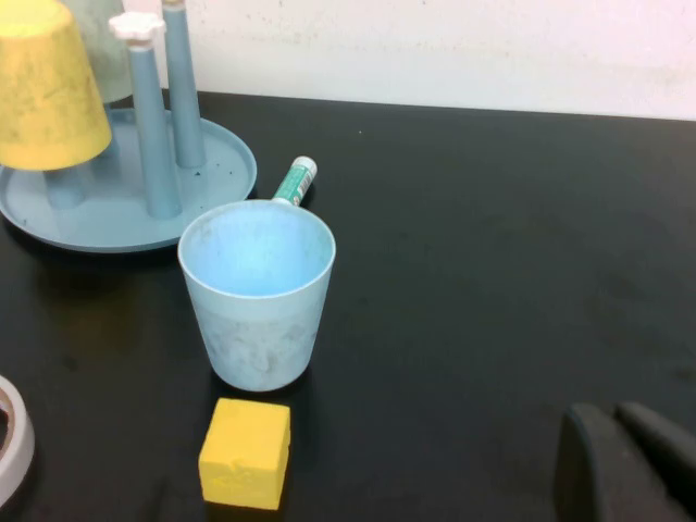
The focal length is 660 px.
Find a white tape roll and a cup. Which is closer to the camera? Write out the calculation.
White tape roll: pixel (17, 446), depth ≈ 29.7 cm
Cup: pixel (257, 258), depth ≈ 36.6 cm
Comparison: 29.7 < 36.6
Closer to the camera: white tape roll
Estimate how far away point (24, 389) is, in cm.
34.0
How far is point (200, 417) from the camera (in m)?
0.34
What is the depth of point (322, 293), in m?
0.33
